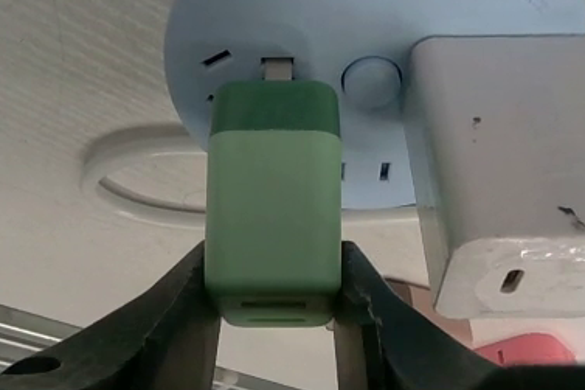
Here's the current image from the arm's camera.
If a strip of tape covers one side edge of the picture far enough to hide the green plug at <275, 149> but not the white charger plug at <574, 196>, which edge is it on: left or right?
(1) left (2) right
(1)
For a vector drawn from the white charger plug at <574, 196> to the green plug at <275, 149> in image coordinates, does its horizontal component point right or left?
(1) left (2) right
(1)
